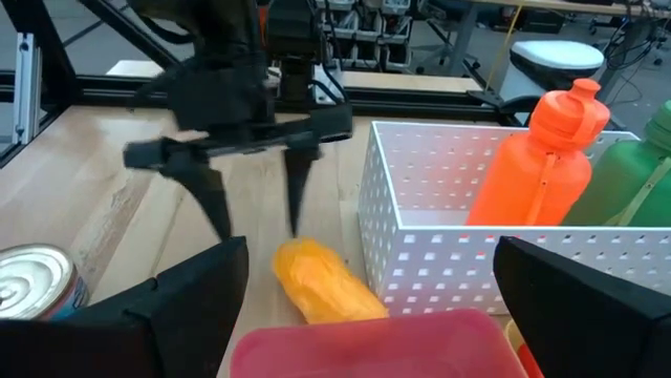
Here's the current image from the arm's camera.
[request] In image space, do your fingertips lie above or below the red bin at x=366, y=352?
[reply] above
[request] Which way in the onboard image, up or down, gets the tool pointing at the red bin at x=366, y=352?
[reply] down
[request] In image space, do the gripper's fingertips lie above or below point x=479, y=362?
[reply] above
